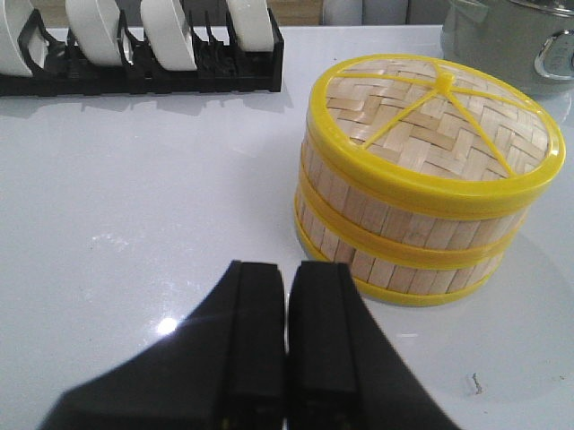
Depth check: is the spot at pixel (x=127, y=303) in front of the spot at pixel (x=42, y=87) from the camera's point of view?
Yes
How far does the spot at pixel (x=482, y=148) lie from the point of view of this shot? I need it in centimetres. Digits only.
35.2
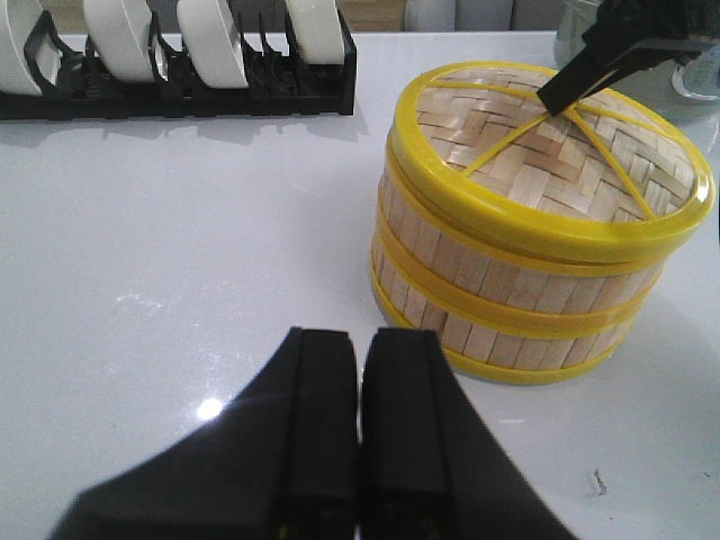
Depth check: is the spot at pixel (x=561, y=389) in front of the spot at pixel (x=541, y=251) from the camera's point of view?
No
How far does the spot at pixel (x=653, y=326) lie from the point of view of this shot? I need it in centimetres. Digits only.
45.7
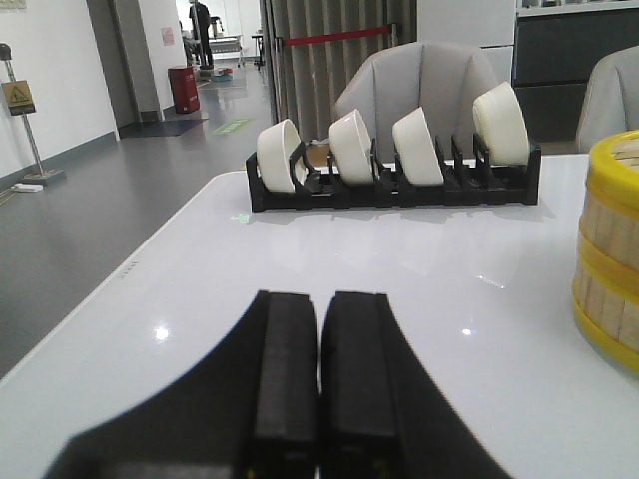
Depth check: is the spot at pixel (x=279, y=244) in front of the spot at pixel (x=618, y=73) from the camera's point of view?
Yes
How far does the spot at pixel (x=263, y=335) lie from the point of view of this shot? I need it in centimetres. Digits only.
9.5
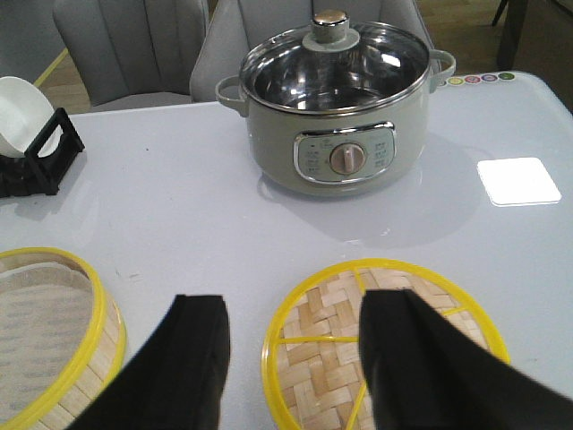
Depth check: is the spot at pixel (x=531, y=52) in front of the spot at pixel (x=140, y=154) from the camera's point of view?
No
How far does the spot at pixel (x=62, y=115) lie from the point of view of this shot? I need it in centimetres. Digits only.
67.9
